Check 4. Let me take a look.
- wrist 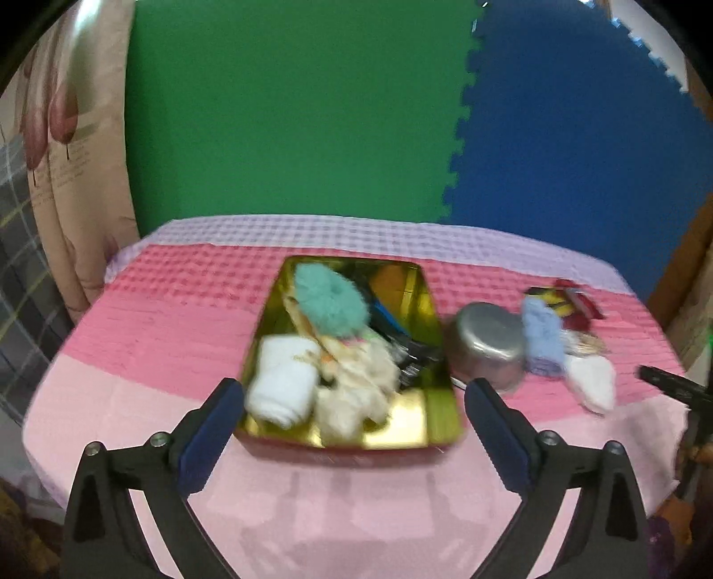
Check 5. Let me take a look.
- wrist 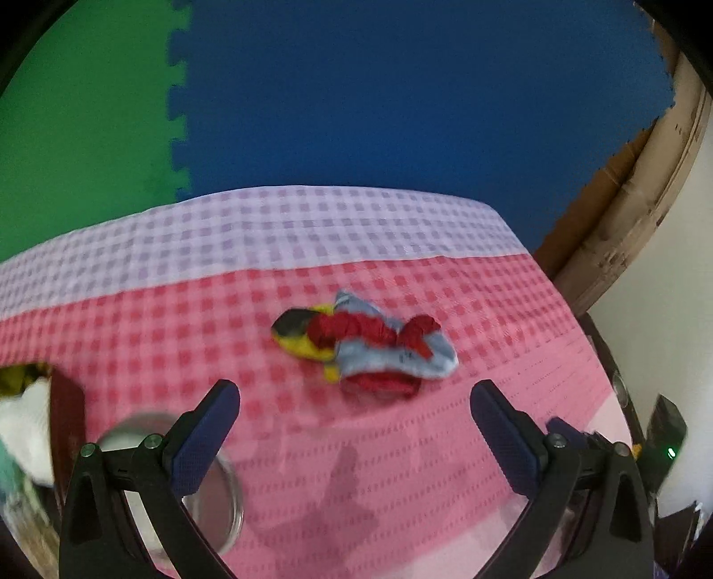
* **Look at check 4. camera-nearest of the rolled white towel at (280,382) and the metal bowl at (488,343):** rolled white towel
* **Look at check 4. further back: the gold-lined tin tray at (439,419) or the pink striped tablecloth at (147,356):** pink striped tablecloth
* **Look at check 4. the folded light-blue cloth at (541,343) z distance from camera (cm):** 26.4
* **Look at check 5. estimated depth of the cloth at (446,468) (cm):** 18.7
